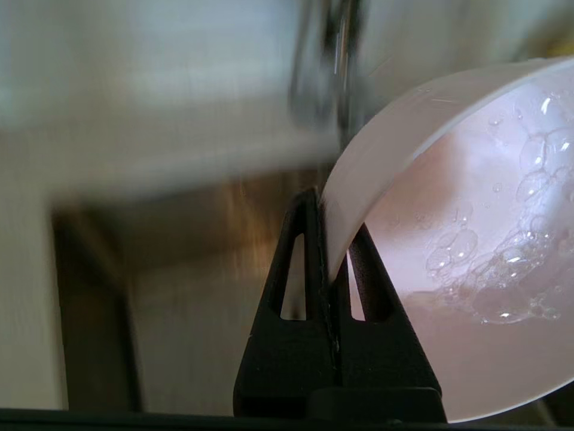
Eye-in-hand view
need distance the spot at (494, 291) to the bowl near (494, 269)
-> 1.0 cm
the camera and the bowl near (494, 269) less than 42 cm apart?
1: No 2: Yes
-> 2
Determine whether the spot at (88, 270) is positioned at a distance of less than 20 cm from the camera.
1: No 2: Yes
-> 1
